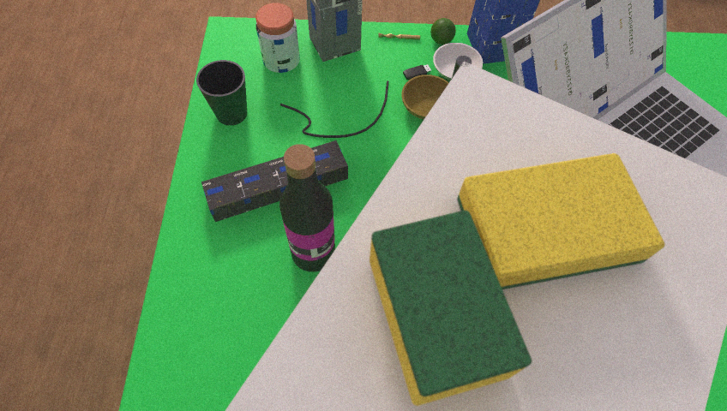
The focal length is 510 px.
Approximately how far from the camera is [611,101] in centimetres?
81.1

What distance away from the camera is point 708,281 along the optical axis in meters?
0.325

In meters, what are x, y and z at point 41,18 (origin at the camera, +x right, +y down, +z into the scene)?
(-1.110, -0.646, 1.775)

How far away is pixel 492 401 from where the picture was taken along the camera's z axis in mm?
288

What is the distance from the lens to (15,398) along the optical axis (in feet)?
3.910

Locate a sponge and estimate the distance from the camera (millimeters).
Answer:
(560, 219), 313 millimeters

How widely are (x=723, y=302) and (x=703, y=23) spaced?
1.961 m

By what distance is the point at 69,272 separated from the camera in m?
1.340

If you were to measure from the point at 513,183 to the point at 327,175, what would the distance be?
0.429 metres

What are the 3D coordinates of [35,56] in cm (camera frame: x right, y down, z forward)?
(-107.8, -49.2, 169.3)

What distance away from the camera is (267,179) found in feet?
2.342

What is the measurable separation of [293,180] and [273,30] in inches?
14.01

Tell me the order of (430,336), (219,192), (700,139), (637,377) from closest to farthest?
1. (430,336)
2. (637,377)
3. (219,192)
4. (700,139)

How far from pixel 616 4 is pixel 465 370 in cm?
68.8

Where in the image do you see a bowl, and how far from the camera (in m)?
[423, 94], 0.835 m

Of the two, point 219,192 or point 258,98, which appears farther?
point 258,98

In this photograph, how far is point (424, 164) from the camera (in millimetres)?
362

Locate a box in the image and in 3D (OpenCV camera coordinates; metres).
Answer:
(267, 182), at (-0.132, -0.031, 0.711)

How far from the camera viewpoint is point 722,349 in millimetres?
653

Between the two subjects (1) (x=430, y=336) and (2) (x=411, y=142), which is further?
(2) (x=411, y=142)
